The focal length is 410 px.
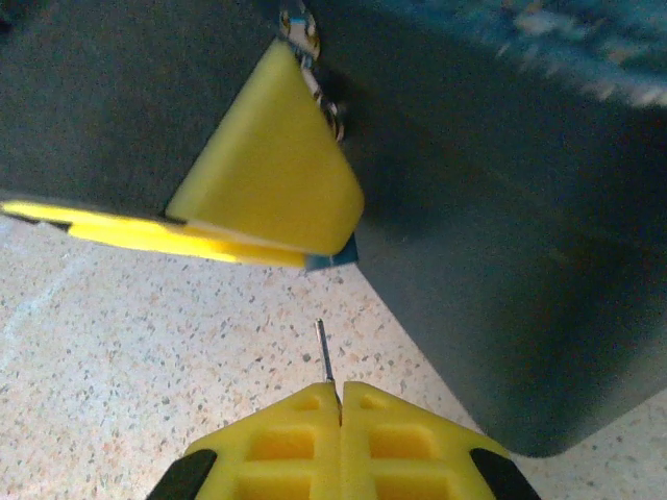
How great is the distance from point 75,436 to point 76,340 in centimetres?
6.3

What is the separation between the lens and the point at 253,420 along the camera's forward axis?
7.3 cm

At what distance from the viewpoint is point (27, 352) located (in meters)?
0.247

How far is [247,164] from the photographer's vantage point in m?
0.068

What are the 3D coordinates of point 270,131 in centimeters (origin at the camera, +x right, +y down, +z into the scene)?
(-1.1, -2.1, 7.0)

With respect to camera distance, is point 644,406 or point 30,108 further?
point 644,406

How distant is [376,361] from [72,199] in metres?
0.118

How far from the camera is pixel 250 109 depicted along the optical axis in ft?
0.220

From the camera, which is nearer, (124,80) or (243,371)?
(124,80)

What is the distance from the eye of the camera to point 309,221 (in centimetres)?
8.2

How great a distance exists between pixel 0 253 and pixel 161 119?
1.261ft

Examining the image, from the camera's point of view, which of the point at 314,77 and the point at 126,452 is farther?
the point at 126,452

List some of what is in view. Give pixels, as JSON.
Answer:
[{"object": "thin dark metal key", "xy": [324, 352]}, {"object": "dark-blue painted rectangular tin", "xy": [501, 208]}]

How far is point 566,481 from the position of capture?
11.1cm

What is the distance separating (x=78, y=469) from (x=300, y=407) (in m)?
0.162

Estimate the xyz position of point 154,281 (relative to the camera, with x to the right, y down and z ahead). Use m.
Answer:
(-0.105, 0.016, 0.236)

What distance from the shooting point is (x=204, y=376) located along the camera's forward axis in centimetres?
18.2

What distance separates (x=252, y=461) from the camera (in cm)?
6.1
